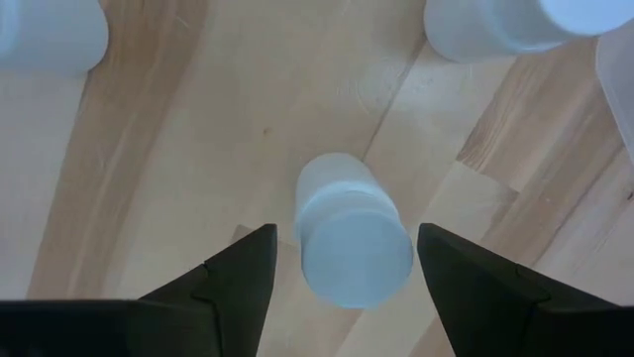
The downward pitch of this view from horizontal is 73 degrees.
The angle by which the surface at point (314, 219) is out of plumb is 6 degrees.
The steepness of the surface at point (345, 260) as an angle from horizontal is 3 degrees.
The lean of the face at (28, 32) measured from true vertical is 4 degrees.
